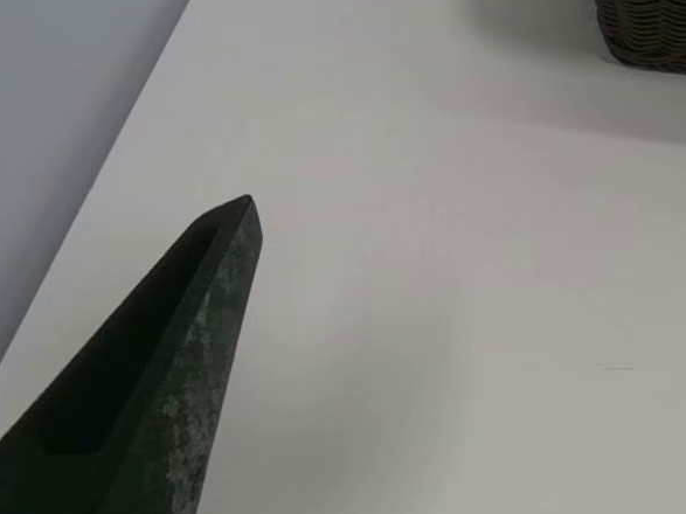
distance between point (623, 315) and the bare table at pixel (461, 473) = 10cm
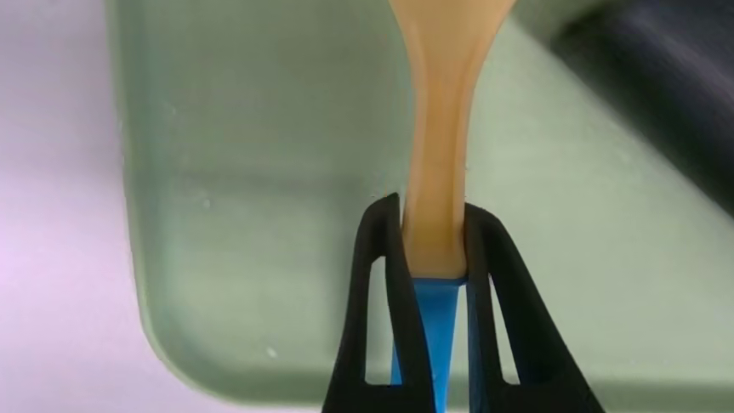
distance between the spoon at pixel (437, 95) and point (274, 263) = 8cm
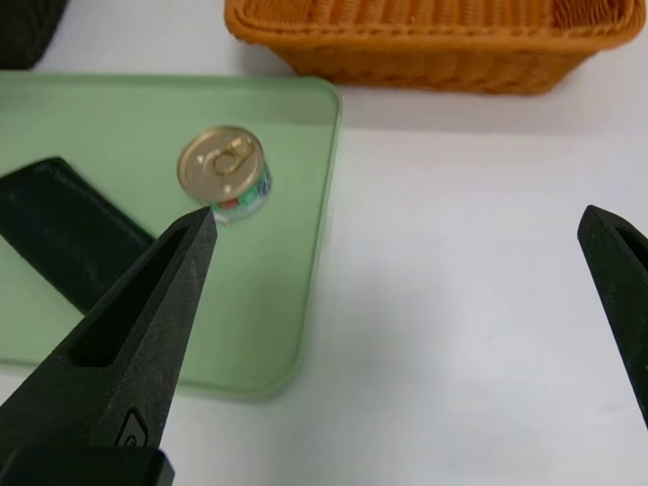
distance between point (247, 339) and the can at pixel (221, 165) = 13cm
